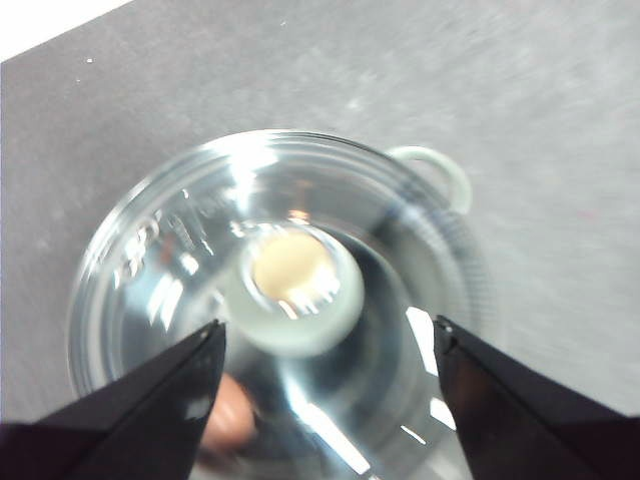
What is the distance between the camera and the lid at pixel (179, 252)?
Looks like 312 mm.
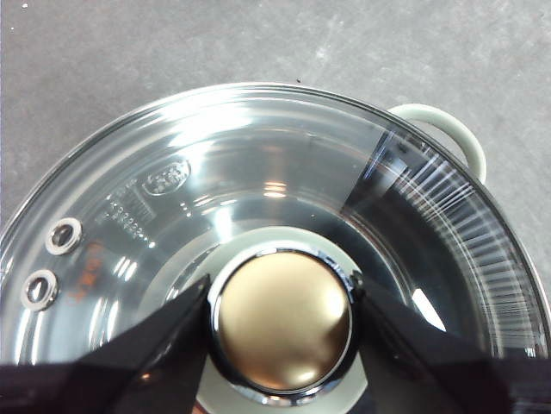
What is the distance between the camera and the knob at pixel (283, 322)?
Looks like 106 mm.
